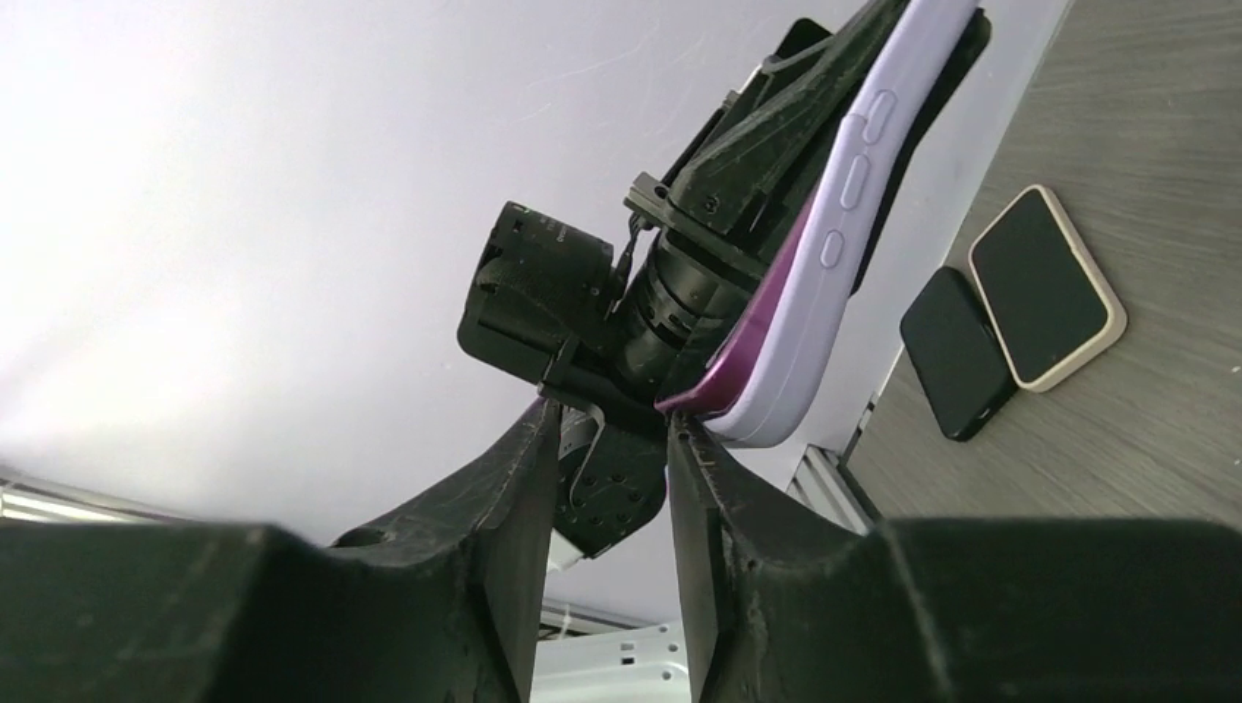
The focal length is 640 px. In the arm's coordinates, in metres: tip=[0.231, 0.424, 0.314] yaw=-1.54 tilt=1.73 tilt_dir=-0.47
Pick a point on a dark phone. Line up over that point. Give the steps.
Dark phone: at (955, 352)
Going straight down, the gripper lands: right of the picture
Error right in the picture ≈ -0.009 m
Error up in the picture ≈ 0.322 m
Picture right, in the arm's axes = (cos(yaw), sin(yaw)) = (cos(-1.54), sin(-1.54)) = (0.031, -1.000)
Picture up, in the arm's axes = (-sin(yaw), cos(yaw)) = (1.000, 0.031)
Move = error right * picture right + error up * picture up = -0.009 * (0.031, -1.000) + 0.322 * (1.000, 0.031) = (0.322, 0.019) m
Goal = tip + move = (0.231, 0.424) + (0.322, 0.019) = (0.553, 0.443) m
Length of the move = sqrt(0.322^2 + 0.019^2) = 0.323 m
Lined up to begin with (within 0.02 m)? 0.323 >= 0.02, so no
